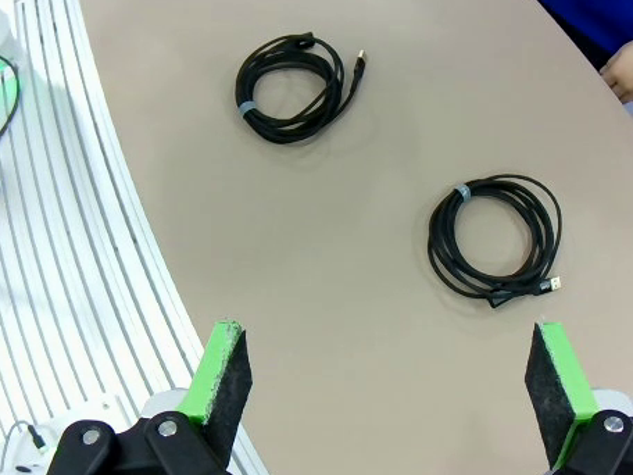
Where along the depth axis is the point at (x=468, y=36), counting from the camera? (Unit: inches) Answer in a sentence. Its depth is about 23.5 inches.
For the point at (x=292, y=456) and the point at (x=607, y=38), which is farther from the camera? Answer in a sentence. That's the point at (x=607, y=38).
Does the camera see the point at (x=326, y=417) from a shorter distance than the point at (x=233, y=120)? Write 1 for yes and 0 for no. 1
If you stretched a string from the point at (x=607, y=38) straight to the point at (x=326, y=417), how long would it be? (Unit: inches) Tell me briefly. About 28.7 inches apart.
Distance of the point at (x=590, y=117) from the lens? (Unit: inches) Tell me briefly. Roughly 22.1 inches from the viewpoint.
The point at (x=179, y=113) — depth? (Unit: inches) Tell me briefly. Looks like 21.7 inches.
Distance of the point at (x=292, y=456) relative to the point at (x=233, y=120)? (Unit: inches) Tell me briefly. Roughly 14.1 inches in a straight line.
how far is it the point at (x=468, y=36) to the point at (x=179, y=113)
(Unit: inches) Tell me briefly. Straight line: 14.8 inches.
